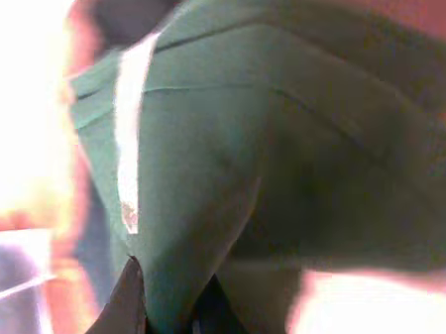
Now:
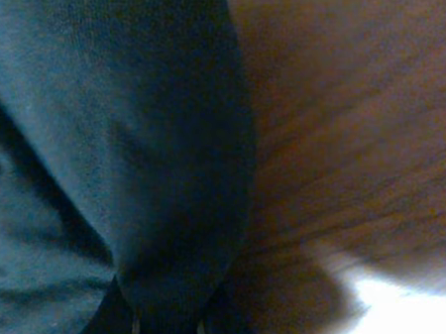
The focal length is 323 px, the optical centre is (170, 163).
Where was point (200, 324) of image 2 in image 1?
on the gripper
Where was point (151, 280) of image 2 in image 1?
on the gripper
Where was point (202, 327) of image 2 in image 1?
on the gripper
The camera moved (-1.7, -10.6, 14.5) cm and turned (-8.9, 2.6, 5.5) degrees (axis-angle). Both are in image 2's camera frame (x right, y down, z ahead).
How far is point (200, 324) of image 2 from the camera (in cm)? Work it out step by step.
Same point in image 1: it moves with the camera, so can't triangulate
Depth ≈ 5.9 cm
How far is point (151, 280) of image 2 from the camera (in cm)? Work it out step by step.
Same point in image 1: it moves with the camera, so can't triangulate
Depth ≈ 7.4 cm
